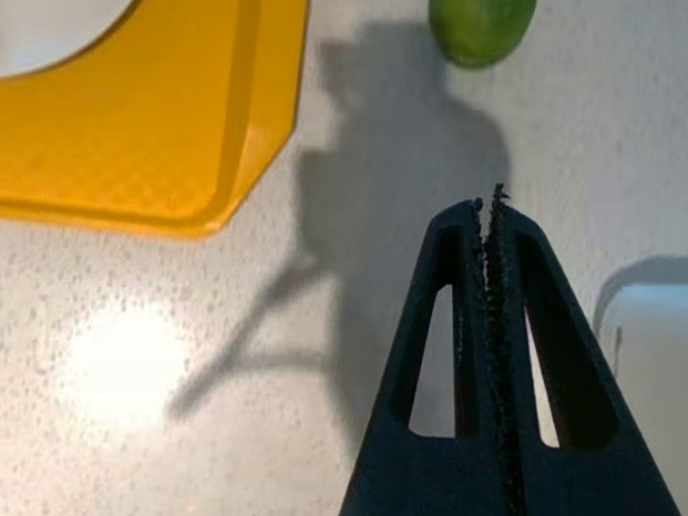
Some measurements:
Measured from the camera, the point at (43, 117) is 394 millimeters away.
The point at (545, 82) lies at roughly 445 millimeters from the camera.
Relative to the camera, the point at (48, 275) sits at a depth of 398 millimeters.
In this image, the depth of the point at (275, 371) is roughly 412 millimeters.
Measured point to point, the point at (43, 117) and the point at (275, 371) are 184 millimeters apart.
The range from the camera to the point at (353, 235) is 423 millimeters.
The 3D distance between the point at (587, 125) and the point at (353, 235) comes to 169 millimeters.
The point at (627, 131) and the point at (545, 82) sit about 65 millimeters from each other.
